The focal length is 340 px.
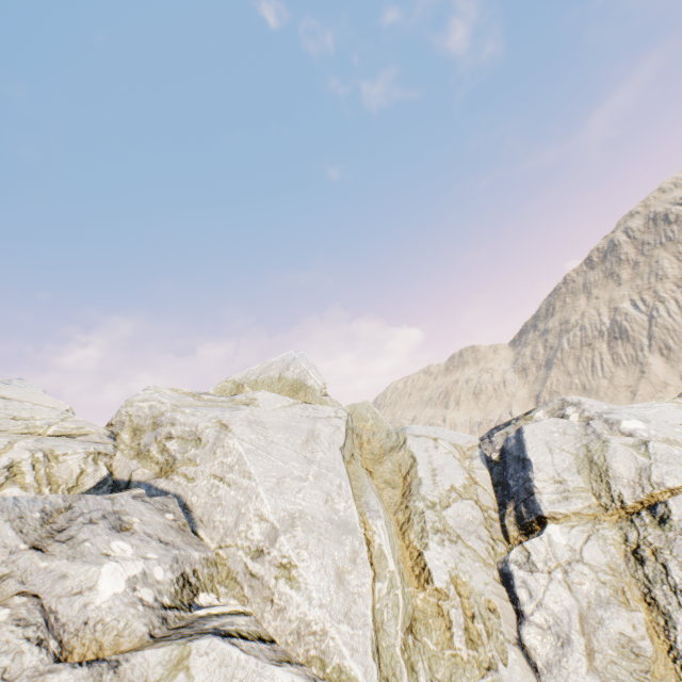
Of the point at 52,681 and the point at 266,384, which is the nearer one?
the point at 52,681

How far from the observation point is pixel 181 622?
5.48 m

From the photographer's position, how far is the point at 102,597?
5266 millimetres

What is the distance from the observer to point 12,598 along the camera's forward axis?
4949mm

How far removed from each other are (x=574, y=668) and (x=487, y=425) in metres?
71.3

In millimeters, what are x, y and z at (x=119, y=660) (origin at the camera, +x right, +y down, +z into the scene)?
(-3032, 4376, 4676)

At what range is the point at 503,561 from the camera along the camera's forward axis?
27.0 ft

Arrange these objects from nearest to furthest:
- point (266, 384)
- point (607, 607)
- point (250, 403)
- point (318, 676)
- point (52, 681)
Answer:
point (52, 681), point (318, 676), point (607, 607), point (250, 403), point (266, 384)

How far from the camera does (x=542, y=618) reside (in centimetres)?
683

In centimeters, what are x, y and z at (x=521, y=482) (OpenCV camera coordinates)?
(512, 400, 966)

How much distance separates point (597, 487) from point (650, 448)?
158 centimetres

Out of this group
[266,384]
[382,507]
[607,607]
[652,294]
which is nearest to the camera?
[607,607]

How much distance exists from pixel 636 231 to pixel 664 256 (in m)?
16.2

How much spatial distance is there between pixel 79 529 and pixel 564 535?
1004 centimetres

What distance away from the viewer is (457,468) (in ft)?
36.4

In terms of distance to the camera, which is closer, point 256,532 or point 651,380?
point 256,532

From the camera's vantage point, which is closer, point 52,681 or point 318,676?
point 52,681

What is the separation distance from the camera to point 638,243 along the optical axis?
75.5m

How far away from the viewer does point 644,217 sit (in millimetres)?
78875

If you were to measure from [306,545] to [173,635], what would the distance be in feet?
7.98

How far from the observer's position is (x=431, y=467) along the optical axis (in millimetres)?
10695

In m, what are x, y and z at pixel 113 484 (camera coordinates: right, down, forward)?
(-5.93, 3.73, 8.88)

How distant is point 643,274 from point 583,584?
83.9m
